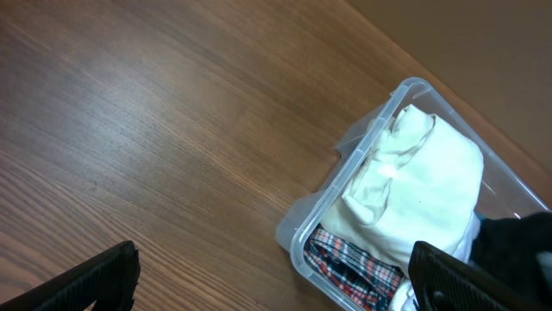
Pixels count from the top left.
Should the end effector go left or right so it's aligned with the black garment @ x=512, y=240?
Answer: right
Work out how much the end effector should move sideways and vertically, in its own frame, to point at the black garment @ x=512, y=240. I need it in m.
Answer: 0.294 m to the right, 0.174 m down
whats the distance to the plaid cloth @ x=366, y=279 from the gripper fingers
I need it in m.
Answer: ~0.305 m
